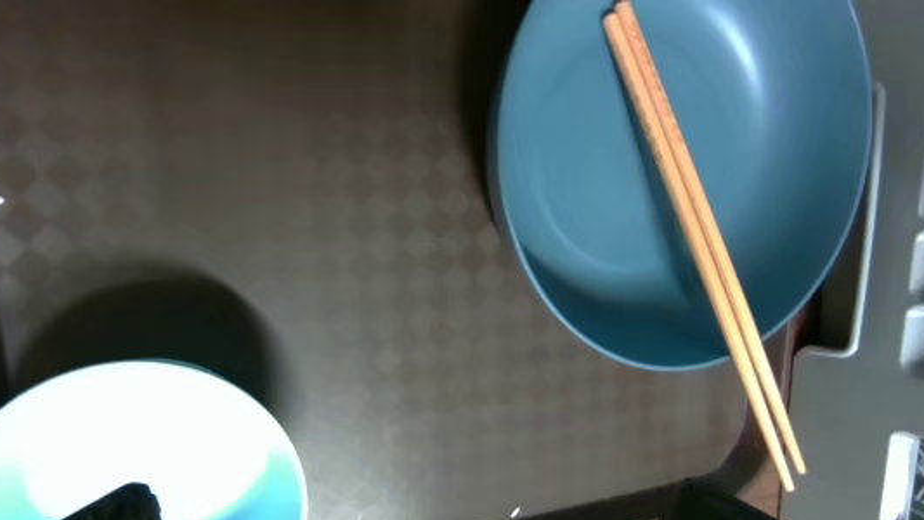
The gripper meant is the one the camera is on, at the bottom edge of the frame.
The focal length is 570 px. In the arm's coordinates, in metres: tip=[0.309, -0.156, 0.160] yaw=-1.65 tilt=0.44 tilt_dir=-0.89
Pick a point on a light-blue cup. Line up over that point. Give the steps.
Light-blue cup: pixel (66, 442)
Spot straight below the gripper: (287, 331)
Error right in the picture ≈ -0.090 m
Error up in the picture ≈ -0.041 m
Picture right, in the arm's axes = (cos(yaw), sin(yaw)) = (cos(-1.65), sin(-1.65)) = (-0.079, -0.997)
Picture up, in the arm's axes = (-sin(yaw), cos(yaw)) = (0.997, -0.079)
Move = error right * picture right + error up * picture up = -0.090 * (-0.079, -0.997) + (-0.041) * (0.997, -0.079) = (-0.034, 0.093) m
Target = tip + move = (0.309, -0.156) + (-0.034, 0.093) = (0.275, -0.063) m
Distance to move = sqrt((-0.034)^2 + 0.093^2) = 0.099 m
Lined up to begin with (within 0.02 m)? 0.099 >= 0.02, so no
